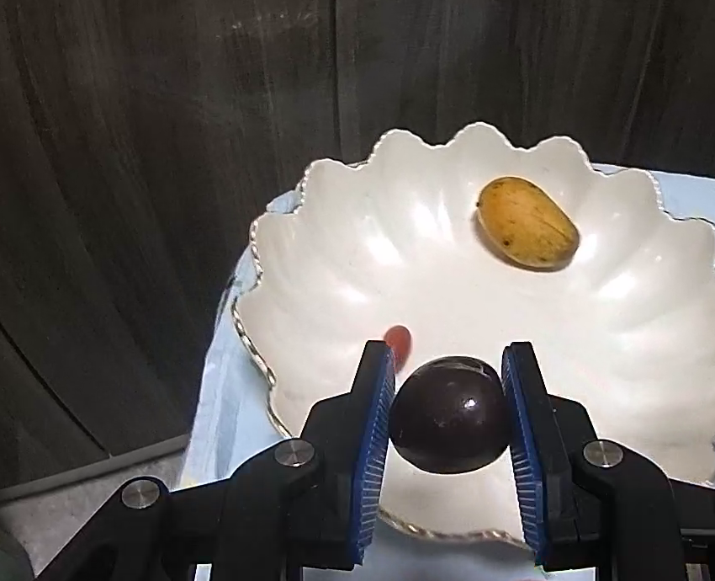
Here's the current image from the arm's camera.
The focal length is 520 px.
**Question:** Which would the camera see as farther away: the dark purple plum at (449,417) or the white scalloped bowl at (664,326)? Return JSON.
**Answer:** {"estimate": "white scalloped bowl"}

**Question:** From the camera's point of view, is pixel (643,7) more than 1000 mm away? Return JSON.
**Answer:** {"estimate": false}

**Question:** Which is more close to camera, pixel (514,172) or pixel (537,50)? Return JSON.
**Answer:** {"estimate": "pixel (514,172)"}

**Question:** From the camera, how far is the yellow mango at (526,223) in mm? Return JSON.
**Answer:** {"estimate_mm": 317}

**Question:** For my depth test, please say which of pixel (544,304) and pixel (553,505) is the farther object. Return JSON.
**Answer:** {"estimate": "pixel (544,304)"}

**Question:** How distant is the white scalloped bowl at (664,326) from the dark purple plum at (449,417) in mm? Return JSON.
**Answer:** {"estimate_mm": 250}

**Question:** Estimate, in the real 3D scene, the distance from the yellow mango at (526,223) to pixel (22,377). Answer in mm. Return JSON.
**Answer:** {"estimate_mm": 552}

